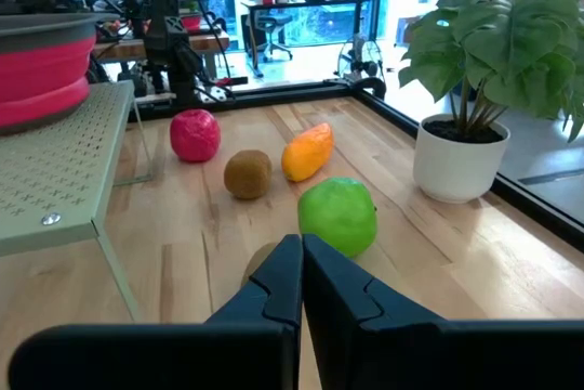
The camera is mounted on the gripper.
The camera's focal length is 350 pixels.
### Tell me the width of the small orange fruit at 308,151 in the real world.
Approx. 5.3 cm

### From the camera, how far is the small orange fruit at 308,151?
Approx. 46.6 cm

### How far off is the green ball at 336,211 from whoever took this picture?
Approx. 30.9 cm

